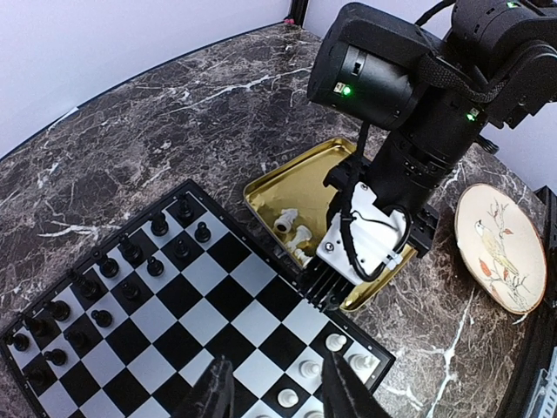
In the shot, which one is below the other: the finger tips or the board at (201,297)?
the finger tips
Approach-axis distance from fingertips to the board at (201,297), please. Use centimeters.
roughly 14 cm
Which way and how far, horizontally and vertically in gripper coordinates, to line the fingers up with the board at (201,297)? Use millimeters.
65 mm to the left, 86 mm down
